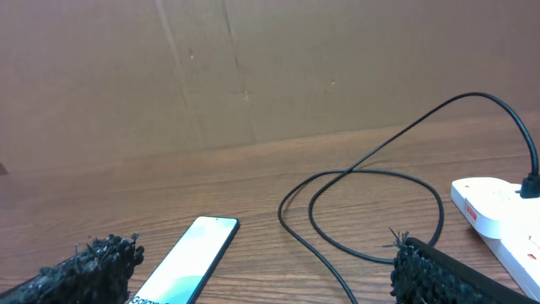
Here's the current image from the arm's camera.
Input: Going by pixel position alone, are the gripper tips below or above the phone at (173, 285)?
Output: Above.
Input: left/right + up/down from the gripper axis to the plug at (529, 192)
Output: 0.243 metres right / 0.069 metres down.
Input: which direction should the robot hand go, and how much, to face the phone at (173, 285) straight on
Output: 0.110 metres left / 0.203 metres down.
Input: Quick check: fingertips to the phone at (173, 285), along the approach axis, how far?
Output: 0.150 metres.
